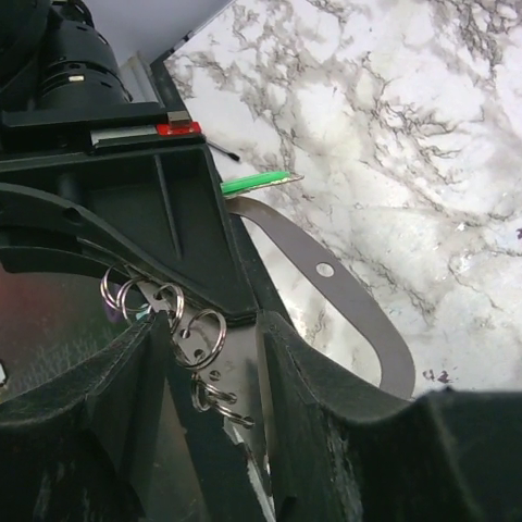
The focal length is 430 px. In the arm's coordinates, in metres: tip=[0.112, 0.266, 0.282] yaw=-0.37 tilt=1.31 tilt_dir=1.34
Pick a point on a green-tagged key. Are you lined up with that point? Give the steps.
Green-tagged key: at (249, 184)
Where the gripper would land if lowered vertically: (231, 329)
Gap right in the image ≈ -0.004 m
Gap up in the image ≈ 0.084 m
Image right, in the arm's axes = (cos(yaw), sin(yaw)) = (cos(-0.37), sin(-0.37)) = (0.932, -0.362)
Image up, in the arm's axes = (-sin(yaw), cos(yaw)) = (0.362, 0.932)
Move = gap right × image right + gap up × image up = -0.004 × (0.932, -0.362) + 0.084 × (0.362, 0.932) = (0.027, 0.080) m
Goal = tip + move = (0.112, 0.266) + (0.027, 0.080) = (0.139, 0.346) m
Length of the move = √(0.027² + 0.080²) = 0.084 m
Lined up (within 0.02 m)? 0.084 ≥ 0.02, so no
